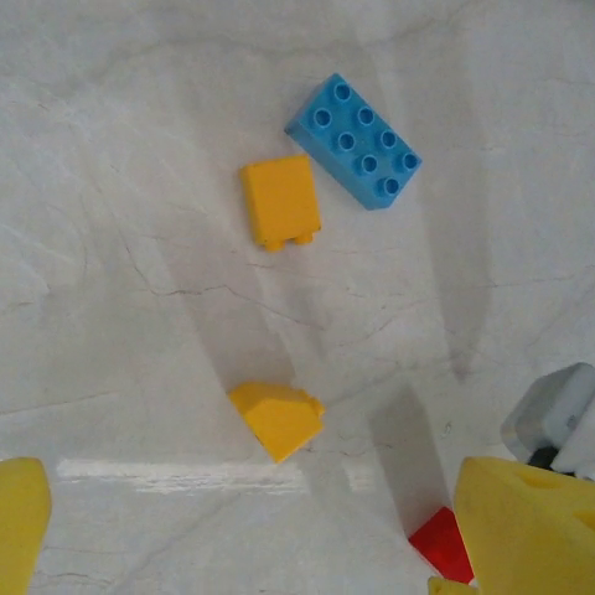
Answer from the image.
To center the gripper's aim on the blue brick, which vertical direction in the camera picture? Answer in a sentence.
Answer: Move up in the image.
What's the horizontal offset of the blue brick from the tool tip in this view? Tell me briefly.
Answer: Approximately 4.2 centimeters to the right.
wrist view, fingers at the yellow lego seen at <278, 185>, up or down? Answer in a sentence.
Answer: Move the hand up.
how much further does the gripper need to advance to be level with the yellow lego seen at <278, 185>
Tell me briefly.
Answer: Around 16.3 centimeters to go.
Move the jaws to point at the small red lego seen at <438, 542>: how far each way? Reply in plain English.
Answer: Needs 10.9 centimeters to the right and 17.6 centimeters down to point at the small red lego seen at <438, 542>.
If you want to line up with the yellow lego seen at <278, 185>, is it a left or a right move? Tell me briefly.
Answer: Right, judging by the image.
how much further does the gripper need to advance to be level with the blue brick
Tell me briefly.
Answer: 17.6 centimeters or so.
